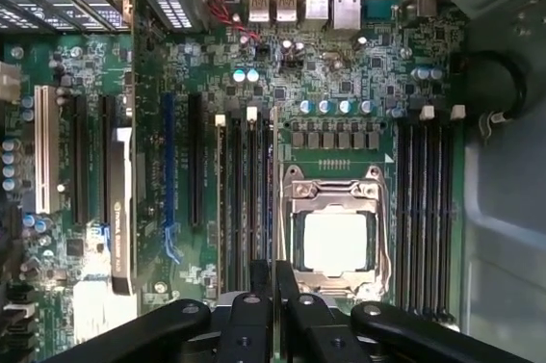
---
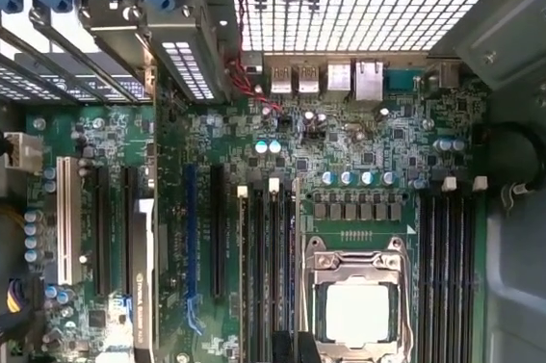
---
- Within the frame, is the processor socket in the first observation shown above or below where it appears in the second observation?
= above
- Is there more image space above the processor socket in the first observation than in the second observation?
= no
